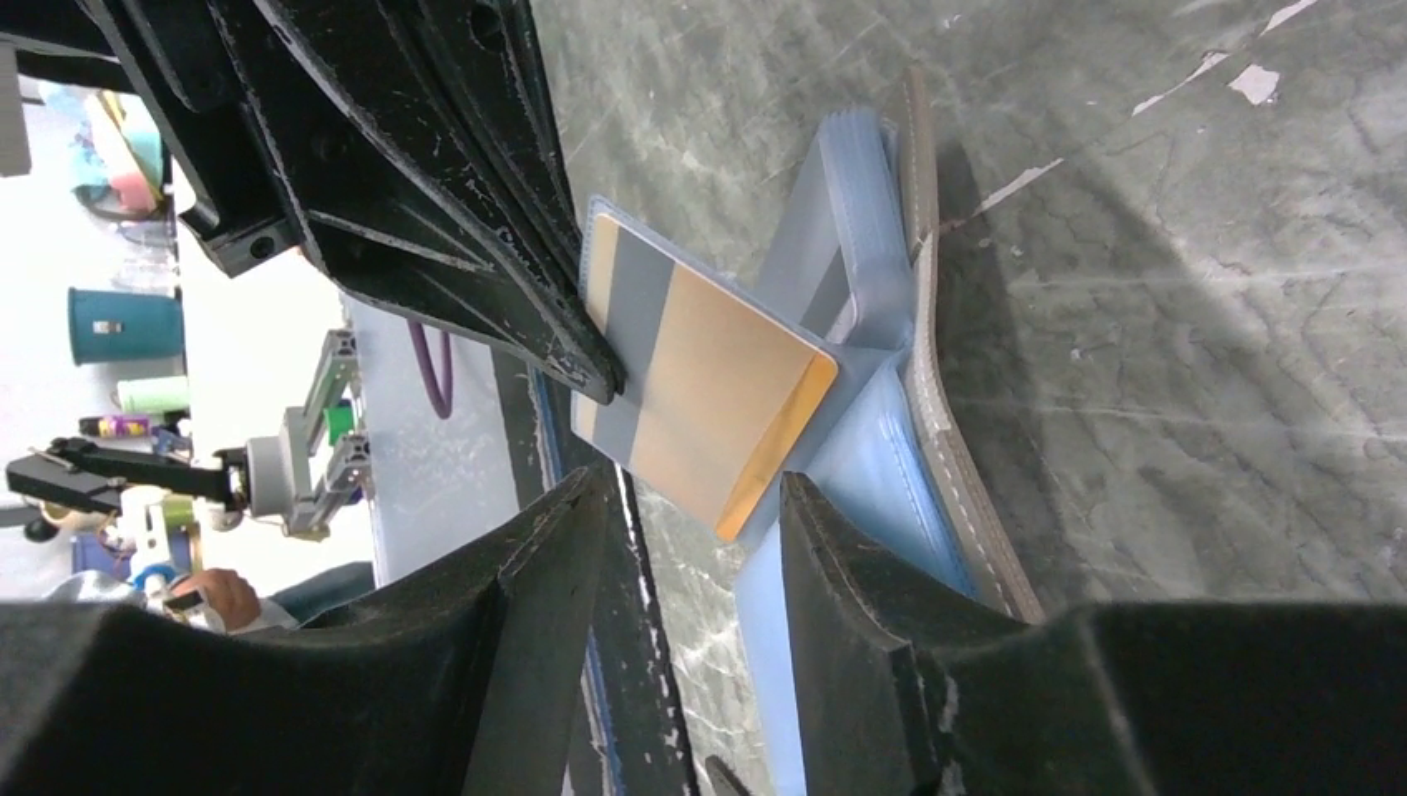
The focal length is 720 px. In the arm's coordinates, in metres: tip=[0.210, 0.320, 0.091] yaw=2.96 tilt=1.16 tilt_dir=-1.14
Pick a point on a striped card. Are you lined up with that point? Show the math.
Striped card: at (730, 380)
Going straight down, the gripper lands at: (749, 478)
Error right in the picture ≈ 0.008 m, after correcting for the viewing angle (in raw pixels, the point is left of the landing spot)
Error up in the picture ≈ 0.022 m
Picture right, in the arm's axes = (cos(yaw), sin(yaw)) = (cos(2.96), sin(2.96)) = (-0.984, 0.181)
Picture up, in the arm's axes = (-sin(yaw), cos(yaw)) = (-0.181, -0.984)
Move = error right × picture right + error up × picture up = 0.008 × (-0.984, 0.181) + 0.022 × (-0.181, -0.984) = (-0.012, -0.020) m
New position = tip + move = (0.210, 0.320) + (-0.012, -0.020) = (0.198, 0.300) m
Distance to move = √((-0.012)² + (-0.020)²) = 0.023 m
Lined up (within 0.02 m)? 0.023 ≥ 0.02, so no
